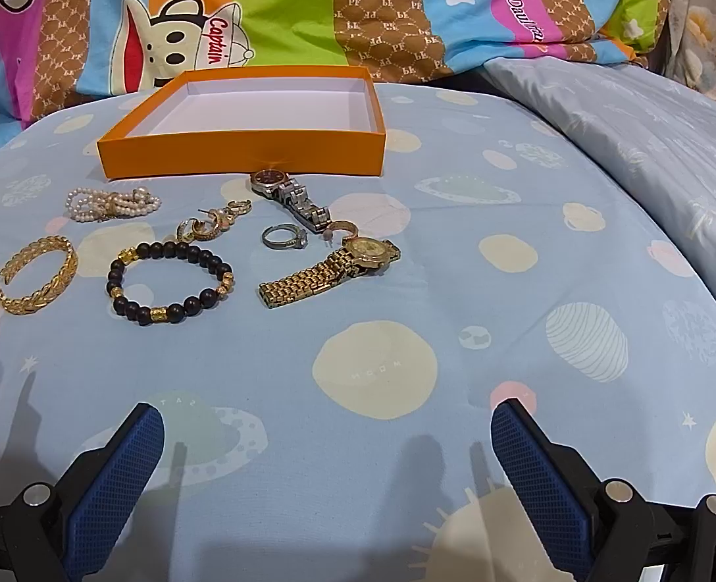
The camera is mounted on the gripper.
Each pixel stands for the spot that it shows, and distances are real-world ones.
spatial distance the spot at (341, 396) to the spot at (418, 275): 79 millimeters.
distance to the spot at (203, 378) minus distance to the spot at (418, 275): -52 millimeters.
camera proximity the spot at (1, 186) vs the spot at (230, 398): The spot at (230, 398).
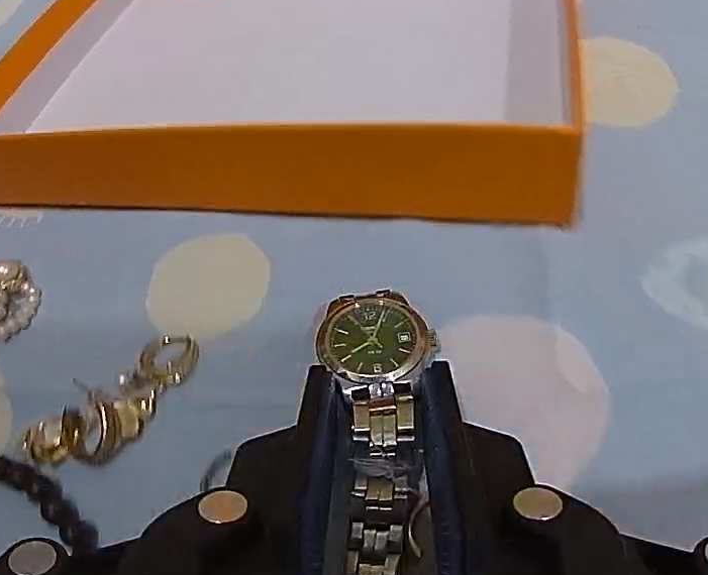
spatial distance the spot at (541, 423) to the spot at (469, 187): 58 millimeters.
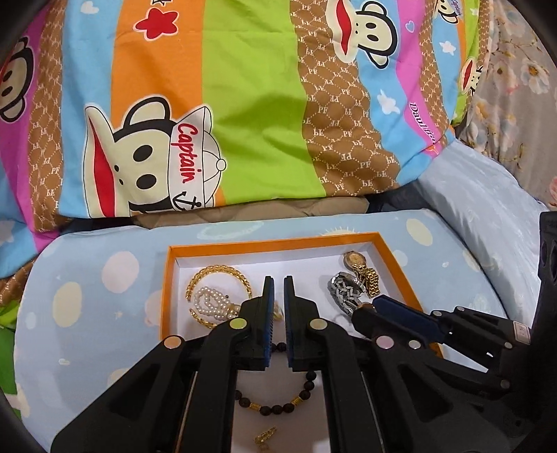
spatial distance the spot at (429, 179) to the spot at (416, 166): 34 millimeters.
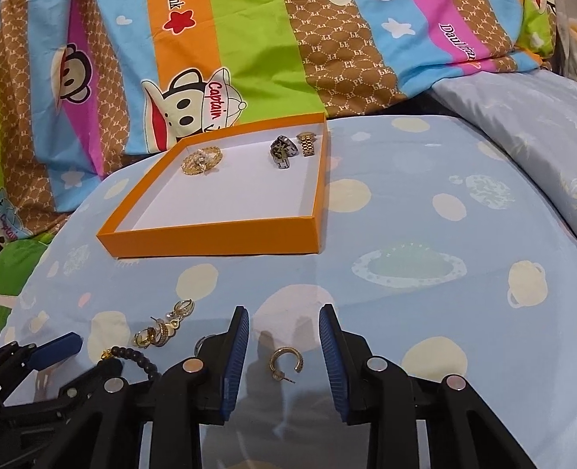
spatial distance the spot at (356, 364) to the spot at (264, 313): 90 millimeters.
